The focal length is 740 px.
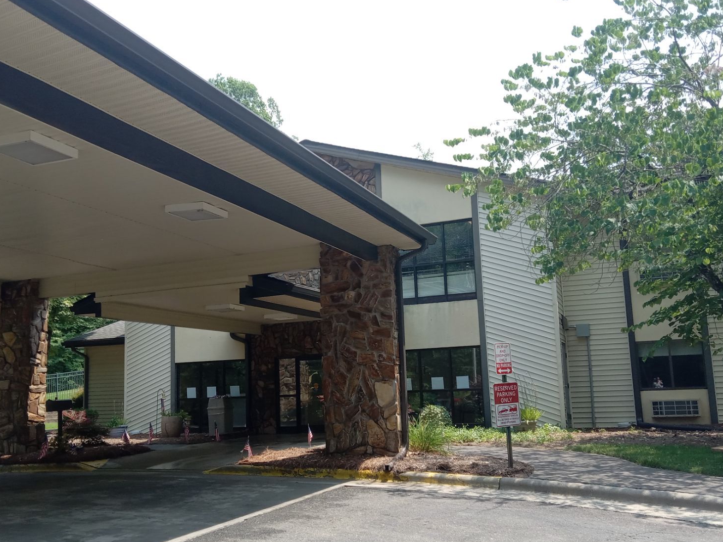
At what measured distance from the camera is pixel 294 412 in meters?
21.3

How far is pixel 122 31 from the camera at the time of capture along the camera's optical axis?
5.75 m

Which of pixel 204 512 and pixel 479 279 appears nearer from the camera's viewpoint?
pixel 204 512

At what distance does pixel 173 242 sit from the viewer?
12302 mm

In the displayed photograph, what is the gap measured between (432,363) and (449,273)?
240 centimetres

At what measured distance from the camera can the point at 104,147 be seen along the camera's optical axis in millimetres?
7310

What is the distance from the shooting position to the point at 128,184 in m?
9.00

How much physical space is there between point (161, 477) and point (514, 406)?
5839 mm

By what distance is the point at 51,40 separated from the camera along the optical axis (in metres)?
5.59

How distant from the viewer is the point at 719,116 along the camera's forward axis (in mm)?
11246

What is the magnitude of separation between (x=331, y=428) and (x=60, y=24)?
8480 mm

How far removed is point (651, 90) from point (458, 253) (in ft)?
24.1

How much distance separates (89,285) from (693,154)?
11.6 m

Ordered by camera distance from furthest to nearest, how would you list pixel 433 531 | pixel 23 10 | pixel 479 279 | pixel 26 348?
pixel 479 279 > pixel 26 348 > pixel 433 531 > pixel 23 10

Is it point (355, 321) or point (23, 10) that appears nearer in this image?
point (23, 10)

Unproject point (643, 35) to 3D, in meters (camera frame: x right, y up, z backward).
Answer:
(4.86, 4.06, -12.97)

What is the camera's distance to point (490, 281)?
62.5 feet

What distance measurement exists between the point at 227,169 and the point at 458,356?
1163 centimetres

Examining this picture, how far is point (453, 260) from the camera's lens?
63.8 ft

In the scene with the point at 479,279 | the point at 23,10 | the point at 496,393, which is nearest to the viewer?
the point at 23,10

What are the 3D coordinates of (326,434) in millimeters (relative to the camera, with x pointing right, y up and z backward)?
(-587, -2769, -12447)

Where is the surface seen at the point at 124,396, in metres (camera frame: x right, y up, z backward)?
(-7.61, -4.04, -23.64)

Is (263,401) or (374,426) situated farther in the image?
(263,401)
